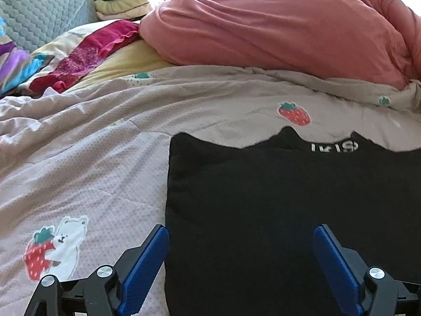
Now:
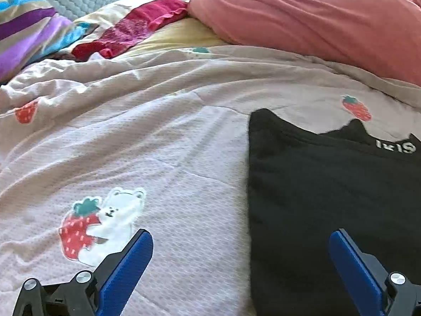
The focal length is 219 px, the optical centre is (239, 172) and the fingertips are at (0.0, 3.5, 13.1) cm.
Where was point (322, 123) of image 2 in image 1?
[253, 134]
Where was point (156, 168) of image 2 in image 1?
[97, 196]
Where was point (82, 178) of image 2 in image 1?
[39, 210]
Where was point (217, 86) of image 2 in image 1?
[152, 112]
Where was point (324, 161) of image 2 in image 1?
[245, 175]
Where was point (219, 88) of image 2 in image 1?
[154, 113]
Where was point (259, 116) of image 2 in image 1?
[177, 141]
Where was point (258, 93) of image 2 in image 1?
[191, 113]
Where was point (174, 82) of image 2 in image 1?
[113, 113]
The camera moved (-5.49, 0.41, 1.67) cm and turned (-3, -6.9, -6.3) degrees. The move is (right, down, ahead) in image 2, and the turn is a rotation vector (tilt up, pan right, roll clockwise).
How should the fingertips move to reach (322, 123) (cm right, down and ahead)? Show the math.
Match in image 1: (253, 134)
Lens distortion: too large to triangulate
Depth ≈ 30.0 cm
Right of the camera ≈ 12.3 cm
Down from the camera ≈ -7.3 cm
From the fingertips = (right, down, depth) - fingertips = (12.3, -7.3, 30.0) - (0.0, 3.5, 13.1) = (12.3, -10.8, 16.9) cm
Is that point where the fingertips would close? no
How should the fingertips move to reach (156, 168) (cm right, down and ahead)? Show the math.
Match in image 1: (97, 196)
Lens distortion: too large to triangulate
Depth ≈ 22.1 cm
Right of the camera ≈ -8.8 cm
Down from the camera ≈ -0.4 cm
From the fingertips = (right, down, depth) - fingertips = (-8.8, -0.4, 22.1) - (0.0, 3.5, 13.1) = (-8.8, -3.9, 9.0) cm
Is that point where the fingertips would close? no
